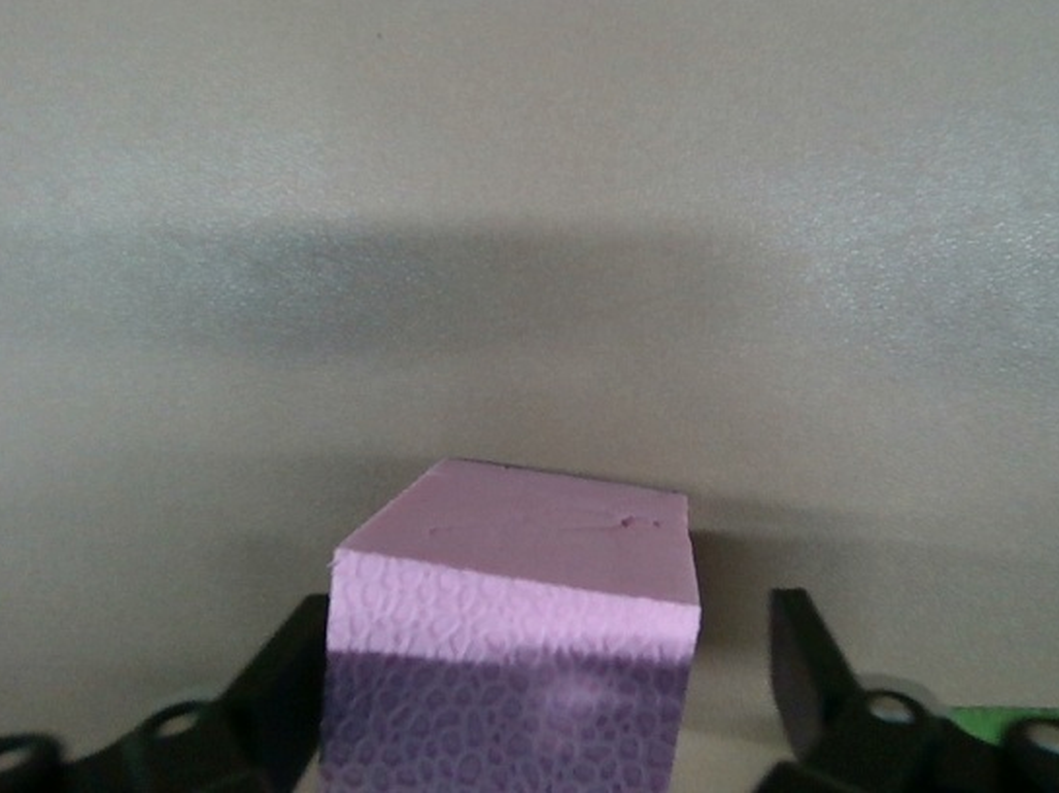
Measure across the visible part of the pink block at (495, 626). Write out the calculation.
Real size ≈ 6.0 cm
Edges: (329, 626), (698, 626)
Size in pixels = 698 - 329 = 369 px
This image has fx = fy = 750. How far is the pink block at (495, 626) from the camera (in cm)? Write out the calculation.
Distance from the camera = focal length × real size / size in pixels = 750 × 6.0 / 369 = 12.2 cm
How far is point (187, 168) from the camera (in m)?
0.184
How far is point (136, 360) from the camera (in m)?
0.189
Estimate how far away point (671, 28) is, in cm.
17.1
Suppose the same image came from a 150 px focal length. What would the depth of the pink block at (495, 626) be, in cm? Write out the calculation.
Distance from the camera = focal length × real size / size in pixels = 150 × 6.0 / 369 = 2.4 cm
